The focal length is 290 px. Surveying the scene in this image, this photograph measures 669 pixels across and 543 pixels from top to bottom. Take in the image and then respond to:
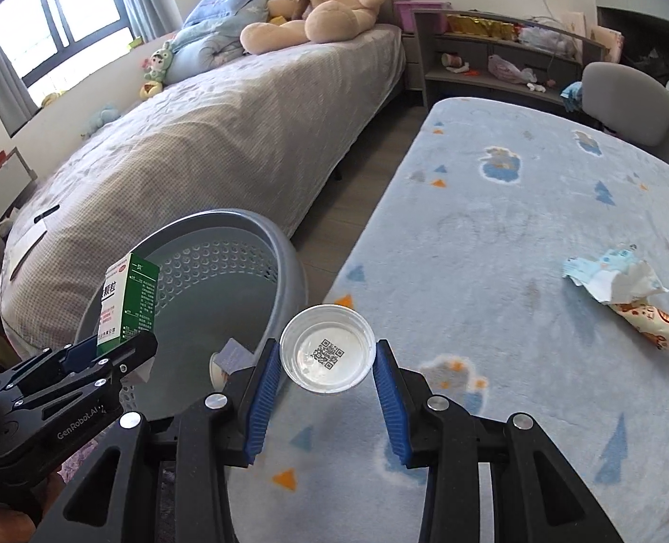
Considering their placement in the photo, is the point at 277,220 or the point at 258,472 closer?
the point at 258,472

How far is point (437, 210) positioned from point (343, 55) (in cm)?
86.0

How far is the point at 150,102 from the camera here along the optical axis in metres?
1.018

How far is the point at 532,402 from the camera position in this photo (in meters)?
0.143

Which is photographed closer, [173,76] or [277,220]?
[277,220]

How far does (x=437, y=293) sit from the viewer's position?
8.27 inches

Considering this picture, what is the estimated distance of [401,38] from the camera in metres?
1.104

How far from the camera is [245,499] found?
139 millimetres

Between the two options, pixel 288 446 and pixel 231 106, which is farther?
pixel 231 106

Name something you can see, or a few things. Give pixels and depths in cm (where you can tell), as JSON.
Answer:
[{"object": "small clear plastic cup", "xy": [326, 347]}, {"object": "grey chair", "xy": [627, 97]}, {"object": "grey bed", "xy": [212, 135], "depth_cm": 51.6}, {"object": "basket", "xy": [250, 259], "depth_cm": 32.5}, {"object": "blue patterned blanket", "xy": [493, 240], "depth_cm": 23.0}, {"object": "crumpled wrapper", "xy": [632, 302]}]

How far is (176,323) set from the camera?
0.359 m

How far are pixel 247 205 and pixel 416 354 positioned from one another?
0.575 m

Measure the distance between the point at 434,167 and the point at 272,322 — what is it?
9.86 inches

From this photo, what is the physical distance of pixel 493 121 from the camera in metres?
0.368

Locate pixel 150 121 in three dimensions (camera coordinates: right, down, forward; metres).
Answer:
(-0.484, -0.402, 0.589)

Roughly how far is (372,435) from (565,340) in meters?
0.154

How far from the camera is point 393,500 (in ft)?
0.420

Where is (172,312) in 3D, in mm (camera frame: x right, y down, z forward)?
(-219, 56, 352)
